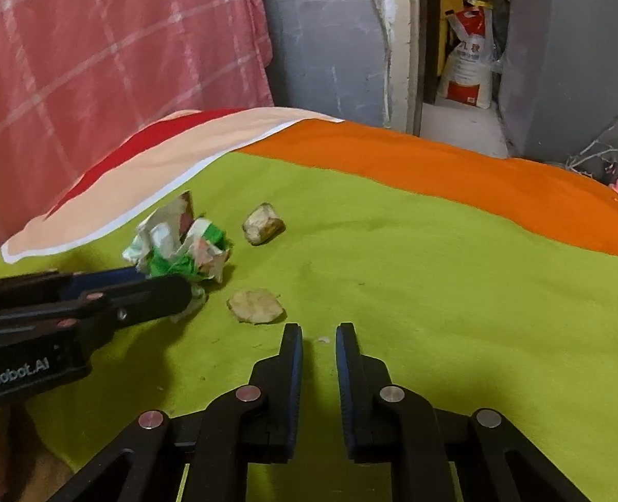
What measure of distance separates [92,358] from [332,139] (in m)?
0.204

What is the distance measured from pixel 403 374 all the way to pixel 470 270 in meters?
0.059

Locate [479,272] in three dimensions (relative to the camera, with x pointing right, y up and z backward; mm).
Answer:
(79, -10, -132)

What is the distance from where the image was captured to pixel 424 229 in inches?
6.00

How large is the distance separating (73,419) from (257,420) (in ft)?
0.367

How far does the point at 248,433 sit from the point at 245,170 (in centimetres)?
16.3

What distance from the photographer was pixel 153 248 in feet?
0.455

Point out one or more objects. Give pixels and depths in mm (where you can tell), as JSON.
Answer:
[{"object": "grey appliance", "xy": [589, 42]}, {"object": "pink checked cloth", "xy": [85, 42], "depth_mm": 204}]

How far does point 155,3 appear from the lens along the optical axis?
0.832 ft

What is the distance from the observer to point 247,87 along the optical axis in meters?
0.463

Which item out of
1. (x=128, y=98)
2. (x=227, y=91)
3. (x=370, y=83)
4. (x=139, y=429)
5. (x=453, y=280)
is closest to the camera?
(x=139, y=429)

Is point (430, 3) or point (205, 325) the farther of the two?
point (430, 3)

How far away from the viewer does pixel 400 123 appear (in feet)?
1.936

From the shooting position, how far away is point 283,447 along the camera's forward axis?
66mm

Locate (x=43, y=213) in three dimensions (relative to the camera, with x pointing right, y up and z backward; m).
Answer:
(-0.270, 0.038, -0.236)

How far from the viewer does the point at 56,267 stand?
0.164 meters

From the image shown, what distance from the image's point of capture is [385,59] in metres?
0.488

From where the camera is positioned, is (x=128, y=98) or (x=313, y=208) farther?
(x=128, y=98)
